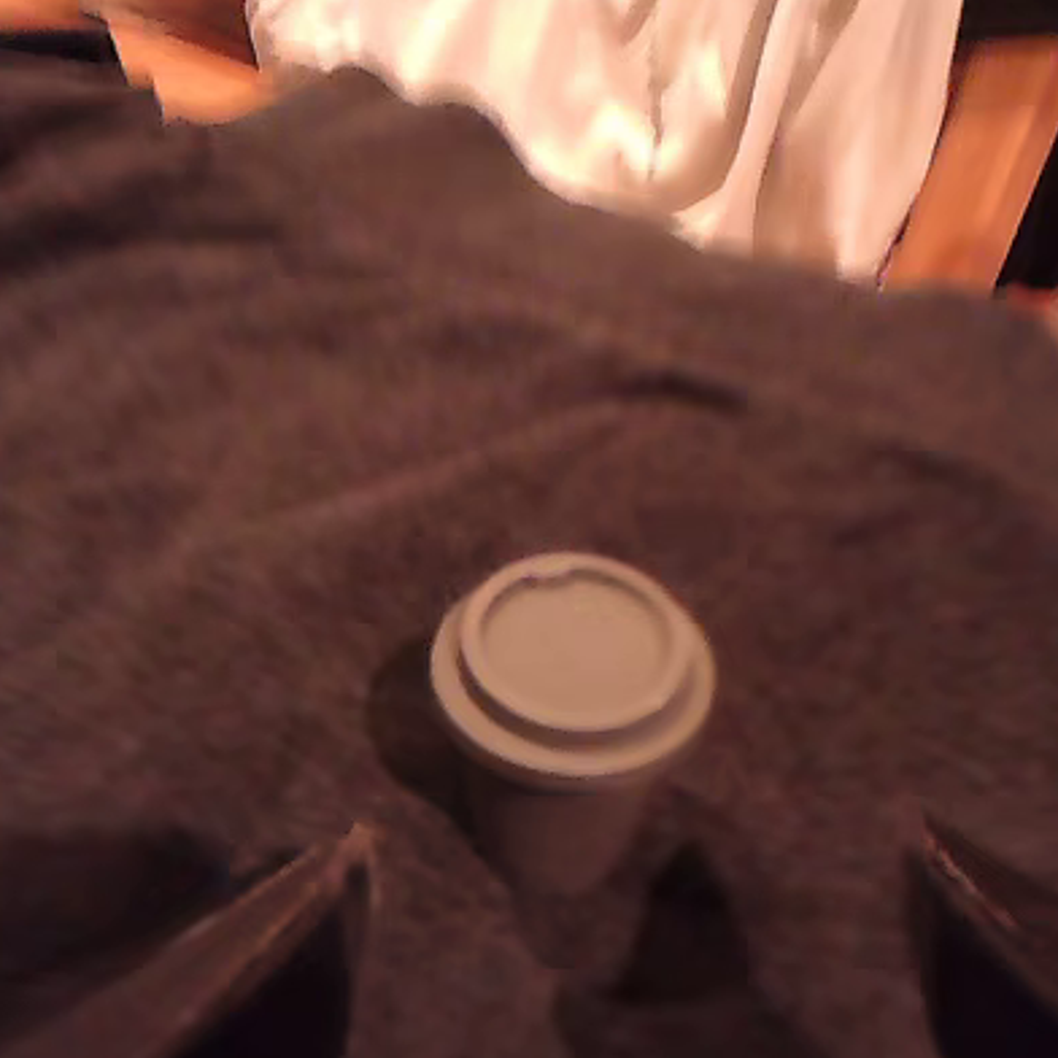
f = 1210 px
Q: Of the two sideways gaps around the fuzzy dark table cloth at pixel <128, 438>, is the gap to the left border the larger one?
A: no
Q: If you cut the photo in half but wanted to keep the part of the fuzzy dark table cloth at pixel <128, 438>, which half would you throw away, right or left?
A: right
